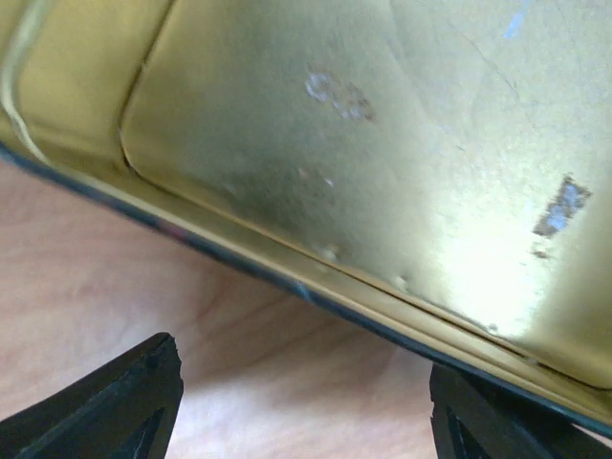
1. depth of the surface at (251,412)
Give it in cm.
11.2 centimeters.
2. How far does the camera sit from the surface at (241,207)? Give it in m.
0.115 meters.
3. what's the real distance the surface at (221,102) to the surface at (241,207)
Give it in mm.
32 millimeters.
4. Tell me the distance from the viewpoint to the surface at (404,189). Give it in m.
0.116 meters.
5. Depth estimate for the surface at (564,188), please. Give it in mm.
113 millimeters.
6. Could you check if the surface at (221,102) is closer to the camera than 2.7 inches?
No.
